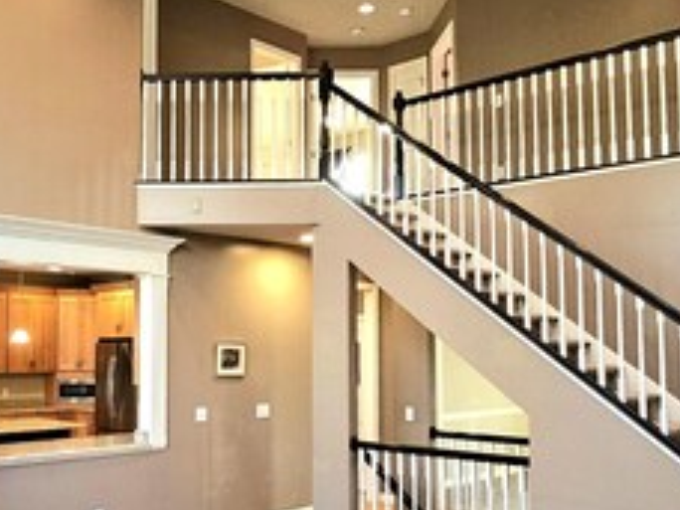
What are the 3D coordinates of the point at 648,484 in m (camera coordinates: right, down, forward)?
(1.70, 1.31, 4.89)

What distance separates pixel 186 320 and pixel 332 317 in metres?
1.30

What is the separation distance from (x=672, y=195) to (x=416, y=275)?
6.15ft

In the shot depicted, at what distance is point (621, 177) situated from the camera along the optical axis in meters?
6.44

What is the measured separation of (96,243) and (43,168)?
2.30 feet

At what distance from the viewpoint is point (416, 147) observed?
6445 millimetres

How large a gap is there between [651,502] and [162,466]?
356 cm

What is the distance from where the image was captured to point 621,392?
543 cm

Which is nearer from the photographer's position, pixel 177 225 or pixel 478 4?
pixel 177 225

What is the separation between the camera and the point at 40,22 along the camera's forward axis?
5.92m

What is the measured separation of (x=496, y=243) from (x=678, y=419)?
1.81 metres

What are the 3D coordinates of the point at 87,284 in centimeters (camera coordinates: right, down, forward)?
(-318, 37, 994)

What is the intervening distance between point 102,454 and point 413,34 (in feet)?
20.8

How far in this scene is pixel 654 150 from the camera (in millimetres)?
6817

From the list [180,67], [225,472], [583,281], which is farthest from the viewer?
[180,67]

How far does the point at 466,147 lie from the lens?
7444 mm

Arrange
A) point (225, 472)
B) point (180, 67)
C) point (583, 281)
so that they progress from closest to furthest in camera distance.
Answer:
1. point (583, 281)
2. point (225, 472)
3. point (180, 67)

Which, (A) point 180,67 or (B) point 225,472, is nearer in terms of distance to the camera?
(B) point 225,472

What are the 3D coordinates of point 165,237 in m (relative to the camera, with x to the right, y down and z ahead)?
(-1.45, -0.14, 6.61)

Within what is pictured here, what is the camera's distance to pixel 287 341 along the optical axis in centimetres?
777

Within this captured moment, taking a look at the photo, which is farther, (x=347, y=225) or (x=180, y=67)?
(x=180, y=67)

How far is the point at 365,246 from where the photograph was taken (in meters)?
6.24

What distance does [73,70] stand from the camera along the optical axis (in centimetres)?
613
